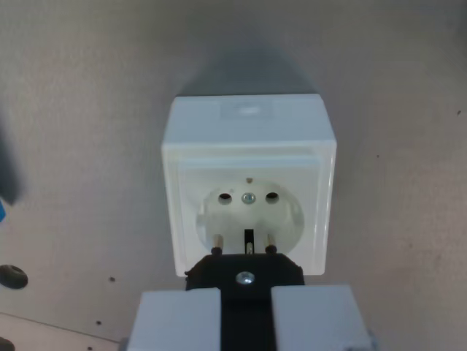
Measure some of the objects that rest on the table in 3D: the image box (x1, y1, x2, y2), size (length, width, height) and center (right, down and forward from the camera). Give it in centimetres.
1. white power socket: [162, 94, 336, 276]; [5.9, 5.7, 5.1]; [0.6, 0.1, 18.1] cm

